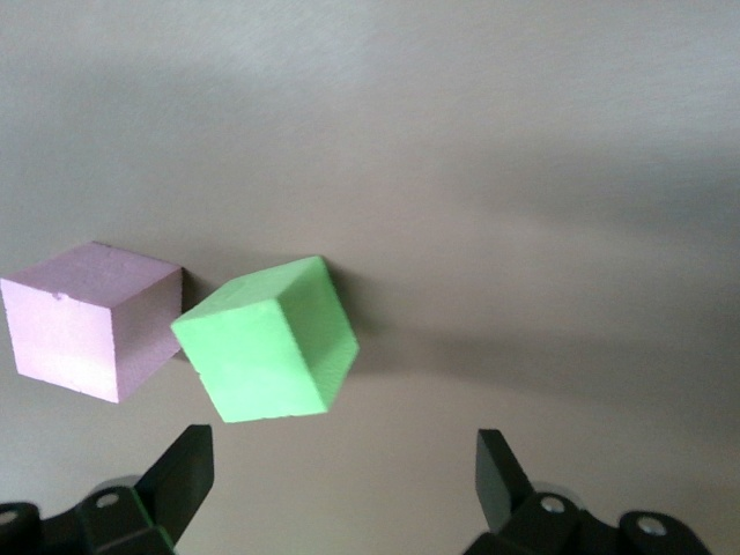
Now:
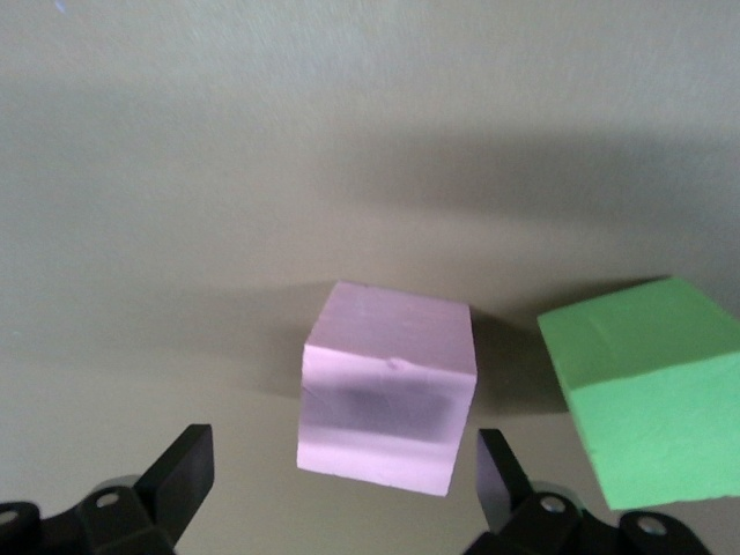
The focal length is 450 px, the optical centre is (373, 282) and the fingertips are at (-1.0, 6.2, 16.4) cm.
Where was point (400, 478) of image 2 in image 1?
[86, 386]
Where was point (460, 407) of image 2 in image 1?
[106, 332]
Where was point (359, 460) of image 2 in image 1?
[55, 370]
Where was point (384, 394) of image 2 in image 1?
[57, 319]
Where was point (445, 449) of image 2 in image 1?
[107, 365]
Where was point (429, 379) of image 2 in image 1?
[81, 309]
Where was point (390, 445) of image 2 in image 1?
[71, 360]
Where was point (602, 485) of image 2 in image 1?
[213, 401]
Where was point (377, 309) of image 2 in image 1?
[95, 262]
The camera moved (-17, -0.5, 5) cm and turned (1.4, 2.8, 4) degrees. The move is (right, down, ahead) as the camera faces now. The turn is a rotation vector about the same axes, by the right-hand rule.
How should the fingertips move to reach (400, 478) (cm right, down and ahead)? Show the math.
Match in image 1: (86, 386)
Lens distortion: small
Without the rotation = (86, 386) rotated by (-1.4, -2.8, -4) degrees = (61, 423)
Parallax in x = 61 − 400 = -339 px
Pixels from centre = 61 − 373 = -312 px
Depth = (focal length × move right − pixels from centre × move ahead) / parallax = (450 × (-17) − (-312) × 5) / (-339) = (-7650 − (-1560)) / (-339) = -6090 / (-339) = 18.0 cm
Right of the camera = (x − centre x) × depth / focal length = (400 − 373) × 18.0 / 450 = 1.1 cm
Down from the camera = (y − centre y) × depth / focal length = (478 − 282) × 18.0 / 450 = 7.8 cm
From the fingertips = (right, down, depth) − fingertips = (1.1, 7.8, 18.0) − (-1.0, 6.2, 16.4) = (2.1, 1.6, 1.6) cm
Between the fingers? no
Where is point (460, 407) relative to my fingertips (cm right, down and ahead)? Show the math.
Match in image 1: (106, 332)
Lens distortion: small
Without the rotation = (106, 332) rotated by (-1.4, -2.8, -4) degrees = (79, 365)
Parallax in x = 79 − 460 = -381 px
Pixels from centre = 79 − 373 = -294 px
Depth = (focal length × move right − pixels from centre × move ahead) / parallax = (450 × (-17) − (-294) × 5) / (-381) = (-7650 − (-1470)) / (-381) = -6180 / (-381) = 16.2 cm
Right of the camera = (x − centre x) × depth / focal length = (460 − 373) × 16.2 / 450 = 3.1 cm
Down from the camera = (y − centre y) × depth / focal length = (407 − 282) × 16.2 / 450 = 4.5 cm
From the fingertips = (right, down, depth) − fingertips = (3.1, 4.5, 16.2) − (-1.0, 6.2, 16.4) = (4.1, -1.7, -0.2) cm
Between the fingers? maybe
